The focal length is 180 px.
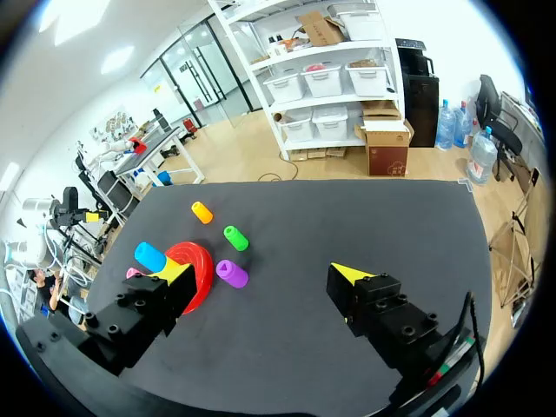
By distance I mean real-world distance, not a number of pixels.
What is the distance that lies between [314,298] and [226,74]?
454.6 cm

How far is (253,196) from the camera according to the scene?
44.8 cm

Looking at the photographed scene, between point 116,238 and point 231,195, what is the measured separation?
63.4cm

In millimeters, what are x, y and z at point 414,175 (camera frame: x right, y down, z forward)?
(1187, -226, 1120)

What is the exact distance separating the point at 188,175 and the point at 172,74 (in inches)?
123.24

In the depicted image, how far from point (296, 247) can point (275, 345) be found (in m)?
0.17

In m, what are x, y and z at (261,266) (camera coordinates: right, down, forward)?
(-0.012, 0.113, 0.316)

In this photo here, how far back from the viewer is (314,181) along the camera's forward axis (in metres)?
0.41

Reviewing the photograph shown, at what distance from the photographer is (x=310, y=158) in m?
1.72

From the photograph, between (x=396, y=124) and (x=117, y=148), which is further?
(x=117, y=148)

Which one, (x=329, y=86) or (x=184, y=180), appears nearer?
(x=329, y=86)

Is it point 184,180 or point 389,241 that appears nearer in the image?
point 389,241

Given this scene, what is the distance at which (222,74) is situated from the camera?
3.39 m

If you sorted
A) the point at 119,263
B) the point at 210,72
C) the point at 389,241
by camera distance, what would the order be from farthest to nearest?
the point at 210,72
the point at 119,263
the point at 389,241

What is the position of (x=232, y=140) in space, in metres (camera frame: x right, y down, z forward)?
(-0.569, -1.013, 2.812)

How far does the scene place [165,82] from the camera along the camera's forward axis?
3.46 m

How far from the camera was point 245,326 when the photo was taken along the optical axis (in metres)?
0.25

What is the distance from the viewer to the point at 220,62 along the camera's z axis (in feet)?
10.46

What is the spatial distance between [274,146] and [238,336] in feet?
6.94

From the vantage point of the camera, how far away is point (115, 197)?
5.380ft

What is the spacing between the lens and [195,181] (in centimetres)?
222.9

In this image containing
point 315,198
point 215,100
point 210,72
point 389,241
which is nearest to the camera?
point 389,241

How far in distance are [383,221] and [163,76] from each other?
17.463 feet
